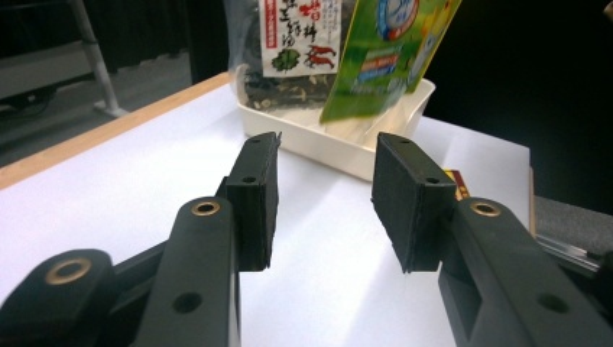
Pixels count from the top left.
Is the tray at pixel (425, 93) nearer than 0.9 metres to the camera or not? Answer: Yes.
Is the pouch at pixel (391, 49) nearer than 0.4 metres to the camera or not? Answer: Yes.
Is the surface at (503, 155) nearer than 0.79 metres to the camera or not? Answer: Yes.
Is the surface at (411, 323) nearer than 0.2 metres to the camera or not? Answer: No.
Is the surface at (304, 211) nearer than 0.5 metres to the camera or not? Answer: Yes.
